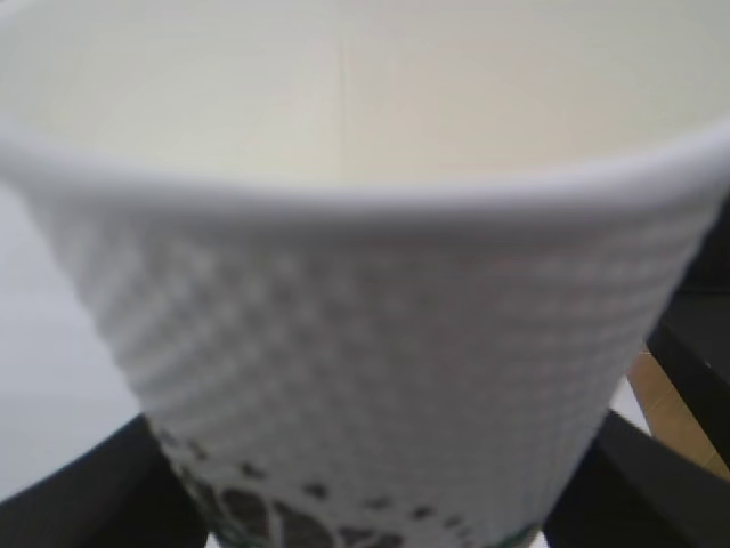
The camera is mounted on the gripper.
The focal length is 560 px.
1. what depth is the point at (61,325) at
approx. 14.4 inches
2. How much distance separates the camera from the point at (57,290)?
approx. 15.8 inches
3. What's the as-the-crow-flies distance from the point at (45,321) to the point at (42,380)?
approx. 2.3 inches
